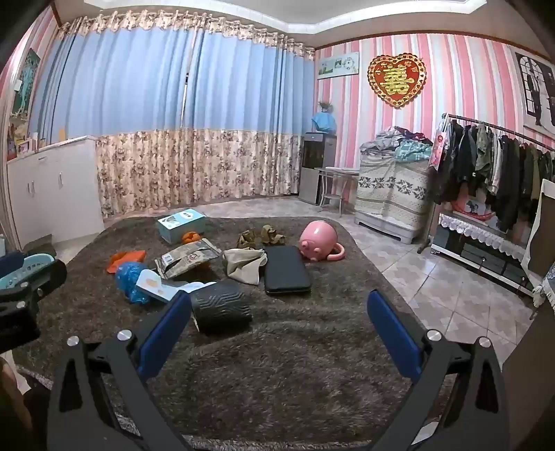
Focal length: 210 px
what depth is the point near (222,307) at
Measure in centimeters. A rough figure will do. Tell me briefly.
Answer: Estimated at 25cm.
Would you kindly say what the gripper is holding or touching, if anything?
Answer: The gripper doesn't appear to be holding or touching anything.
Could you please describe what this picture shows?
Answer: A robot gripper with blue-sided fingers faces a dark covered surface with assorted items on it, including a pink pig and a blue and white box, in a room with curtains, striped wallpaper and a clothes rack.
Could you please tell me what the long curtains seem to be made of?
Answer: Woven fabric
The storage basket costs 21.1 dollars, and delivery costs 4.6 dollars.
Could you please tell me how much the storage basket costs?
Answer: The storage basket costs 21.1 dollars.
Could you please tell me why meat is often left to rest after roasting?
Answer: Resting helps the meat keep its juices when it is cut.
